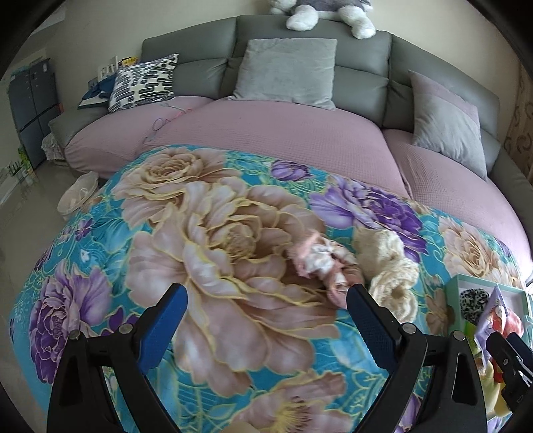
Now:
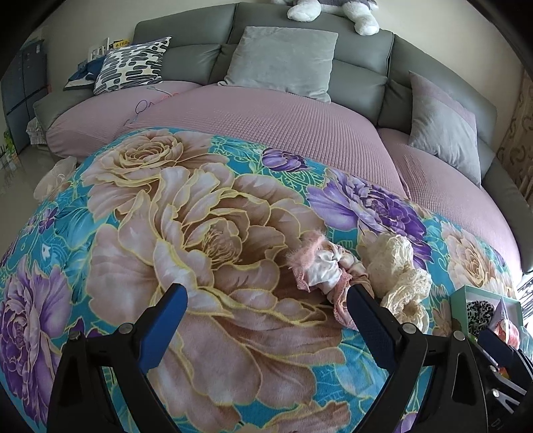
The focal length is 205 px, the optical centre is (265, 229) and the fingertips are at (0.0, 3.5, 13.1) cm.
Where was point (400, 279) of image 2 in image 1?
[385, 266]
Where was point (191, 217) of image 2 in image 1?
[213, 223]
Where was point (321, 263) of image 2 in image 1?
[316, 254]
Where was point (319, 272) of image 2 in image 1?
[314, 261]
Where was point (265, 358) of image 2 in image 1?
[272, 332]
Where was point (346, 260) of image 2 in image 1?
[338, 252]
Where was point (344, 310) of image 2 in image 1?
[337, 292]
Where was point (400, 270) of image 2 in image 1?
[386, 260]
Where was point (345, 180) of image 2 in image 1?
[345, 185]
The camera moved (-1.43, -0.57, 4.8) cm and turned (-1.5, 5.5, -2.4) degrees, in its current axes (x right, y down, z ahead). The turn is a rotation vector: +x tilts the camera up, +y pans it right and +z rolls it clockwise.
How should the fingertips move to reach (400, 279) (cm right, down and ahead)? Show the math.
In image 1: (385, 266)
Lens distortion: too large to triangulate
Estimated depth ≈ 14.7 cm
Right of the camera ≈ 11.8 cm
Down from the camera ≈ 4.4 cm
Offset = (right, down, depth) - fingertips = (11.8, 4.4, 14.7) - (0.0, 3.5, 13.1) = (11.8, 0.9, 1.6) cm
Between the fingers? no
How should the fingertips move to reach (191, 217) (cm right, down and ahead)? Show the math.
In image 1: (213, 223)
Lens distortion: small
With the camera's turn undone = (213, 223) rotated by (1.5, -5.5, 2.4) degrees = (192, 215)
Disparity in y = 215 - 217 = -2 px, too small to triangulate
Estimated depth ≈ 20.8 cm
Right of the camera ≈ -7.9 cm
Down from the camera ≈ -1.2 cm
Offset = (right, down, depth) - fingertips = (-7.9, -1.2, 20.8) - (0.0, 3.5, 13.1) = (-7.9, -4.7, 7.7) cm
Between the fingers? no
